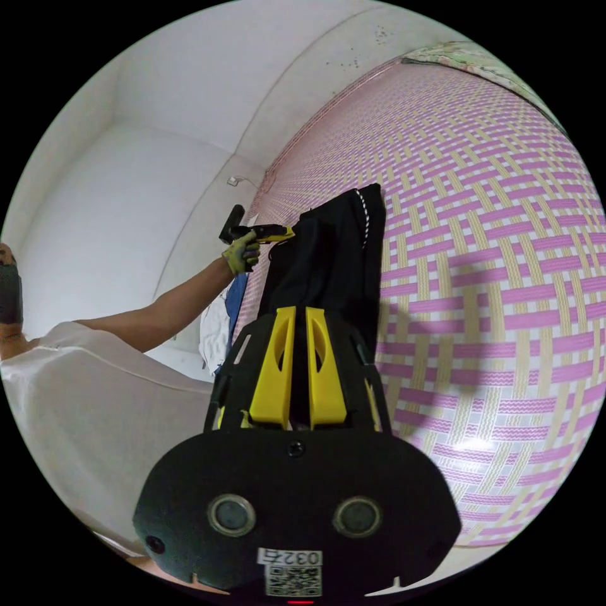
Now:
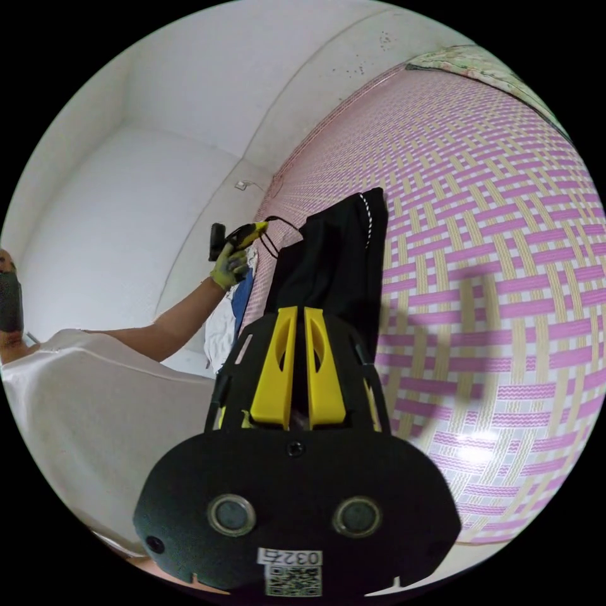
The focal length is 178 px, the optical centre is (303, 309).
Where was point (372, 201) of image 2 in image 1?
[368, 197]
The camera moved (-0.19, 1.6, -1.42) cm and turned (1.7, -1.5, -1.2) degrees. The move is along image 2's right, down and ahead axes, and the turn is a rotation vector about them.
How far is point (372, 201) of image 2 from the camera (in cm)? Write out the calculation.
Same point in image 1: (368, 197)
Lens distortion: too large to triangulate
Depth ≈ 27.3 cm
